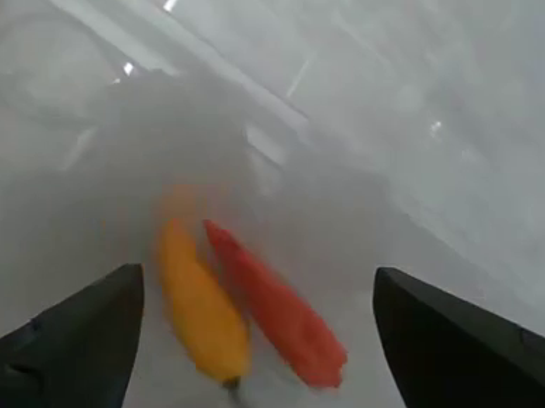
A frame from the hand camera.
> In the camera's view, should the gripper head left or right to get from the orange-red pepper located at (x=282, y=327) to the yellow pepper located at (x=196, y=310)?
left
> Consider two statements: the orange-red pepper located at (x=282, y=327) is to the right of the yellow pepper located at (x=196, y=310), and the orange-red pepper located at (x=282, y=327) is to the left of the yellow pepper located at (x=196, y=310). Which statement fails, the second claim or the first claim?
the second claim
